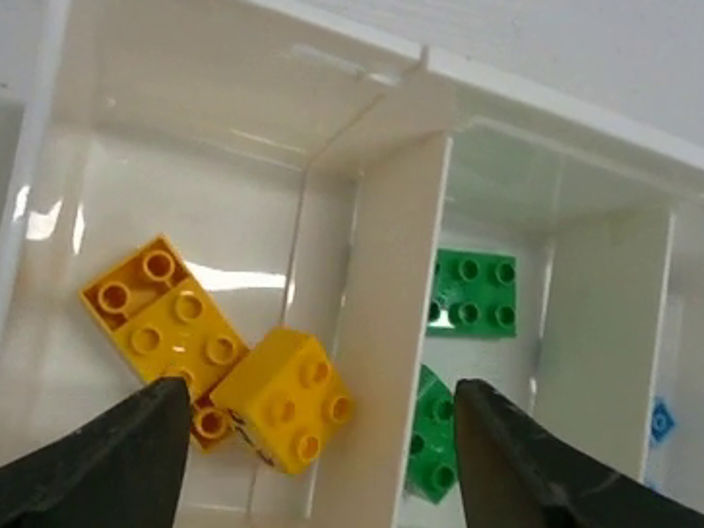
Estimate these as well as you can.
Sweeping across the image from its right edge, which of the yellow lego at (286, 398) or the green lego at (476, 284) would the gripper draw level with first?

the green lego

If this photo were printed on clear film and viewed from the back, would the yellow lego at (286, 398) be on the right or left of the green lego at (476, 284)?

right

Sliding a ruler held flat across the picture from its top edge downward, which of the yellow lego at (286, 398) or the green lego at (476, 284) does the ruler reach first?

the green lego

